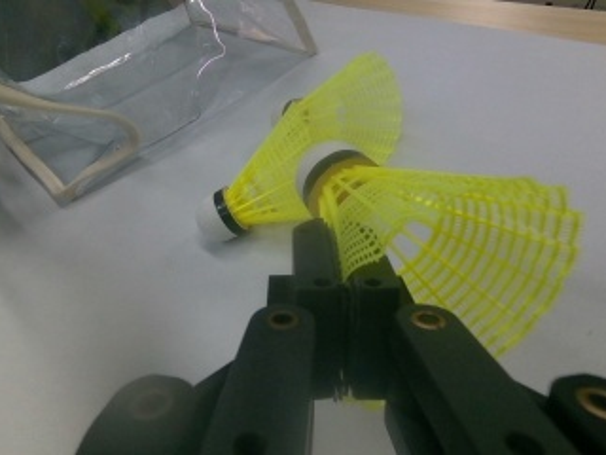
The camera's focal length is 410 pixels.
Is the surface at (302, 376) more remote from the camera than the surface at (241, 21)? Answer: no
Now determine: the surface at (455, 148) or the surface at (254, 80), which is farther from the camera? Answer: the surface at (254, 80)
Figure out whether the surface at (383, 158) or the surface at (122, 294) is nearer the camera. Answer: the surface at (122, 294)
